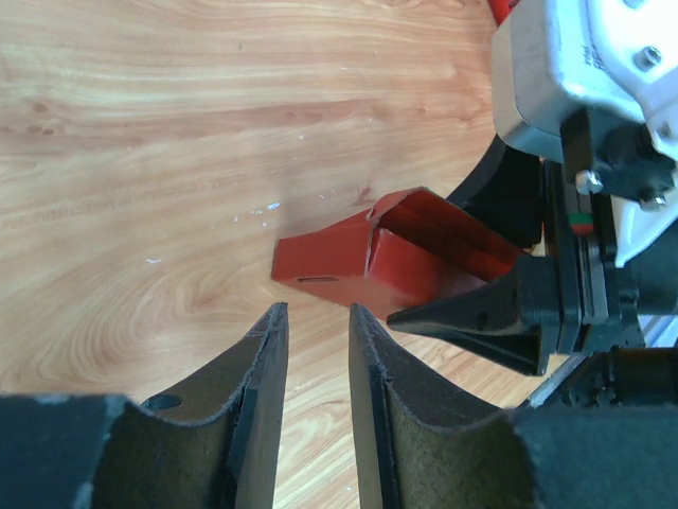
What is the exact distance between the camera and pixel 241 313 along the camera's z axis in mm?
247

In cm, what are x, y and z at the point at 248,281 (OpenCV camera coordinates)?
(-5.0, 1.5, 25.3)

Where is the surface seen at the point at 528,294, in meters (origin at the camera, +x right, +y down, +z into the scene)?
(0.064, 0.013, 0.157)

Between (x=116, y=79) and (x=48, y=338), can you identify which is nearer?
(x=48, y=338)

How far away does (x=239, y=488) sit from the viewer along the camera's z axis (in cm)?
6.0

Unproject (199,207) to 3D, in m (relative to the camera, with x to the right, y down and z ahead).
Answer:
(-0.075, -0.025, 0.243)

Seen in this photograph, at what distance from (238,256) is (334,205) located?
8.0 cm

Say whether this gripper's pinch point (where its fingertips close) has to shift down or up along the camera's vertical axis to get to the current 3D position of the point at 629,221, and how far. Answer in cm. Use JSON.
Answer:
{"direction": "up", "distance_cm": 3.0}

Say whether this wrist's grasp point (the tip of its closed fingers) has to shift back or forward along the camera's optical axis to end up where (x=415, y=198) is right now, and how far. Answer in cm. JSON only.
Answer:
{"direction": "forward", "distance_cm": 4.8}

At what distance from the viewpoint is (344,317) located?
29.0 cm

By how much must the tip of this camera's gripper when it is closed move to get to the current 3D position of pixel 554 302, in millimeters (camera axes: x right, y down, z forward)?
(80, -3, 7)

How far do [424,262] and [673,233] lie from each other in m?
0.095

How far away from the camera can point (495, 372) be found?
37.8cm

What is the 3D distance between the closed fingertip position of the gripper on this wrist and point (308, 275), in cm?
8.7

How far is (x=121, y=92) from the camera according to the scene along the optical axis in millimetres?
227

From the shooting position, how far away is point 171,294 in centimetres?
22.4

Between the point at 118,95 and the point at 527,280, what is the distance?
207 mm

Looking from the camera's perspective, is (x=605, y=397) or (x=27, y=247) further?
(x=605, y=397)

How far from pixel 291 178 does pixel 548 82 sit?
179mm

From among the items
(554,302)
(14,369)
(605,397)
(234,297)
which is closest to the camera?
(554,302)

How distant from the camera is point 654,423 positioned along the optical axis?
0.033m

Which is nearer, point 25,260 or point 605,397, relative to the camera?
point 25,260

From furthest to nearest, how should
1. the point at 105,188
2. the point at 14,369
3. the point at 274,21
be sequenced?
the point at 274,21
the point at 105,188
the point at 14,369

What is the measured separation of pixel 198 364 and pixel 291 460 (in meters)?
0.076

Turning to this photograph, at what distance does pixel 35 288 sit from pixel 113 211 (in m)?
0.049

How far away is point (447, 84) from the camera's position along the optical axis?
1.349 ft

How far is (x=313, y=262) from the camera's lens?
23.4cm
